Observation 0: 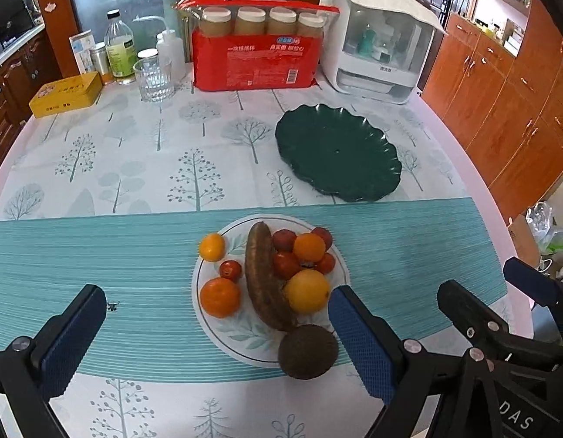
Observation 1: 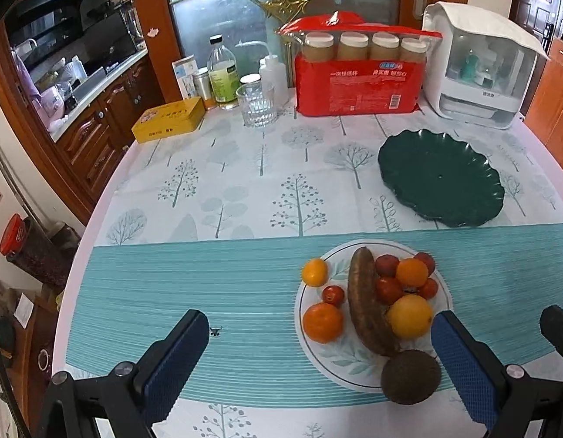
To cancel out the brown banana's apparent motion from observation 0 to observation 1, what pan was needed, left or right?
right
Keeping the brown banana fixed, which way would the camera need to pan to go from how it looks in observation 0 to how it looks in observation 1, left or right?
left
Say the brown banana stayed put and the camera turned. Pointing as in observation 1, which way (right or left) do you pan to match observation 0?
right
